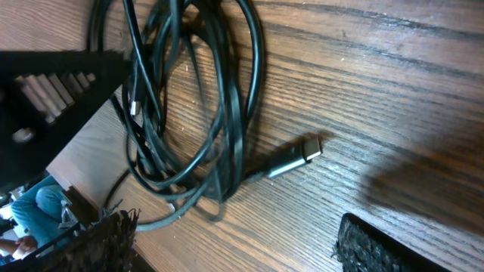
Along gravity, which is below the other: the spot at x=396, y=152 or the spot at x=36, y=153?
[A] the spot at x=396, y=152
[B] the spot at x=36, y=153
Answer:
[A] the spot at x=396, y=152
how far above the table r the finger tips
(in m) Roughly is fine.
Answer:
0.04 metres.
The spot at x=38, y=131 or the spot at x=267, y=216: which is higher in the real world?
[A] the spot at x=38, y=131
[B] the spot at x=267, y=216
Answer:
[A] the spot at x=38, y=131
